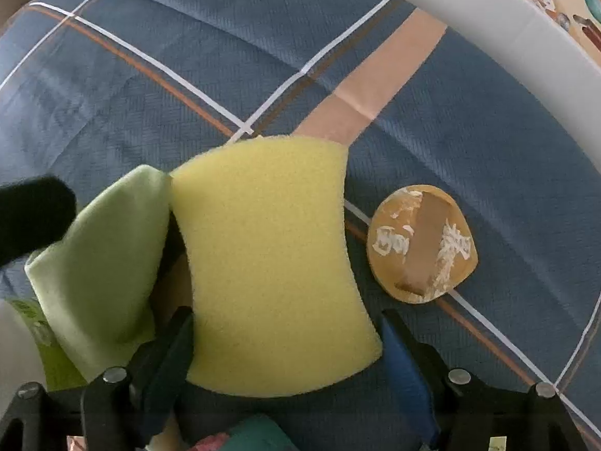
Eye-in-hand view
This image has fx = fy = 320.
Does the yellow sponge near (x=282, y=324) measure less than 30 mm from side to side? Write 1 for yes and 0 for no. 0
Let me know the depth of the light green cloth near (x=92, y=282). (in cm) 10.1
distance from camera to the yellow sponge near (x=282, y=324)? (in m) 0.106
